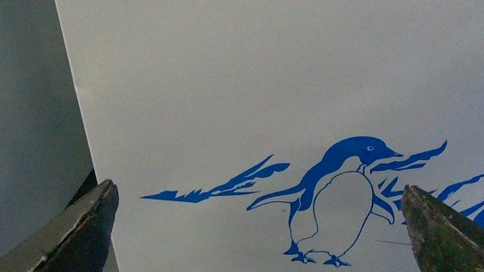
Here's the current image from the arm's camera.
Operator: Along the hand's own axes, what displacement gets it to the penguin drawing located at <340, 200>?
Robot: 2.8 inches right, 4.2 inches down, 4.5 inches forward
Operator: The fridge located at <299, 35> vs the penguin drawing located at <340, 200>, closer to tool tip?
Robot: fridge
